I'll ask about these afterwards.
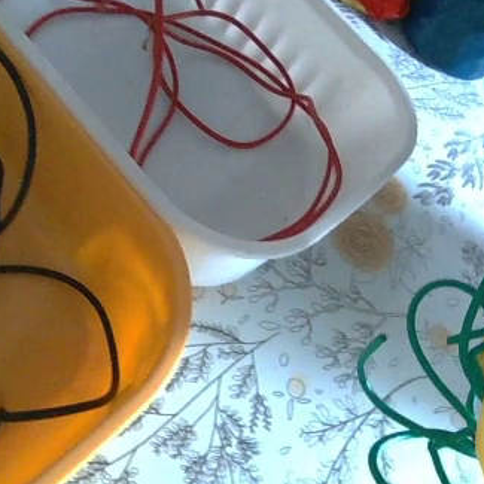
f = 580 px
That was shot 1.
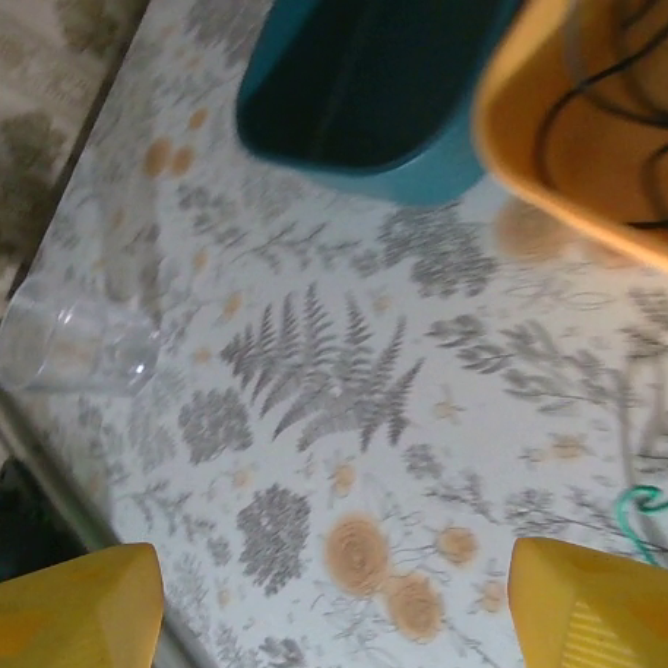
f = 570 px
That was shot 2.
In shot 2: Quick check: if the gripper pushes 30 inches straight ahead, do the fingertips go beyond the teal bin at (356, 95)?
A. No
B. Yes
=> B. Yes
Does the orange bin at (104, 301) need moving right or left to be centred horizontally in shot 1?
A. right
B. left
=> A. right
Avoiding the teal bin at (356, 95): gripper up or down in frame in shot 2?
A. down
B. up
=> A. down
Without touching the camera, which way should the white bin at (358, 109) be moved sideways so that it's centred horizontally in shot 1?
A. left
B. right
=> A. left
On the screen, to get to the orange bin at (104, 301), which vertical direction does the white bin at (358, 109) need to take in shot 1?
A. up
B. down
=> B. down
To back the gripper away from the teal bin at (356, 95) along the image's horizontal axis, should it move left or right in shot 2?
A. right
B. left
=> B. left
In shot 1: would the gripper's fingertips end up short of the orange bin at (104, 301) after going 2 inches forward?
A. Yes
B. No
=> A. Yes
